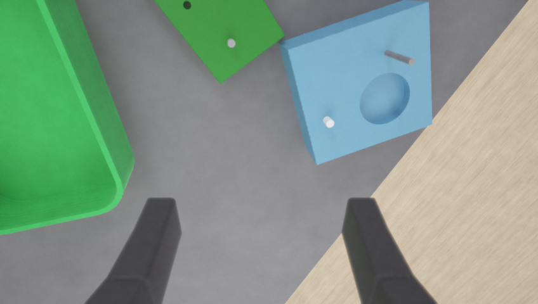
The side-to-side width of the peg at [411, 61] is 5 mm.
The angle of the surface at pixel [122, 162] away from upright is 0 degrees.
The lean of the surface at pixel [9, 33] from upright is 90 degrees.
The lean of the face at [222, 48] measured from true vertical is 90 degrees.
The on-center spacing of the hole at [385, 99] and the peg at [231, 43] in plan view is 151 mm.
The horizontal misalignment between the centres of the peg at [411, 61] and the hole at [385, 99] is 44 mm.
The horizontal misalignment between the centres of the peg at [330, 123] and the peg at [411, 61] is 78 mm.
